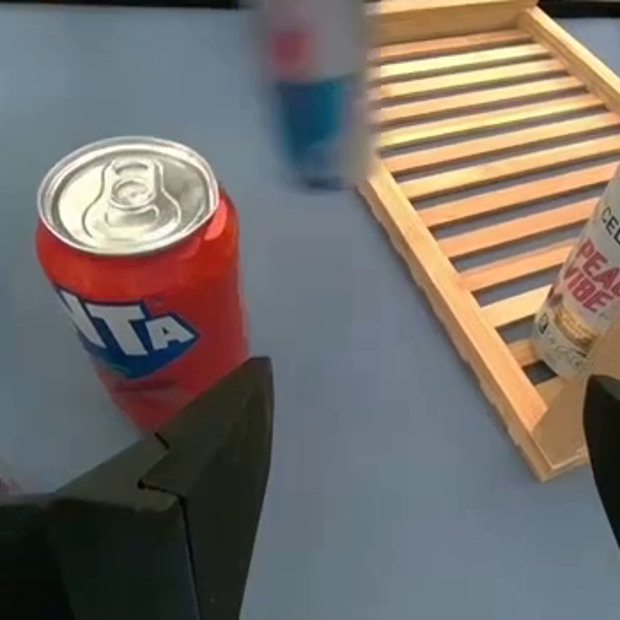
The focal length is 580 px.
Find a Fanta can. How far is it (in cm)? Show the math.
Location: (142, 291)
Edge pixels: (68, 314), (236, 223)
Size in the image = √((236 − 68)² + (314 − 223)²) = 191 px
Physical size ≈ 6.2 cm
Distance = focal length × physical size / size in the image = 580 × 6.2 / 191 = 18.8 cm
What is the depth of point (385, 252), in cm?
34.9
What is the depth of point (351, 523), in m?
0.249
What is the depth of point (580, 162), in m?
0.425
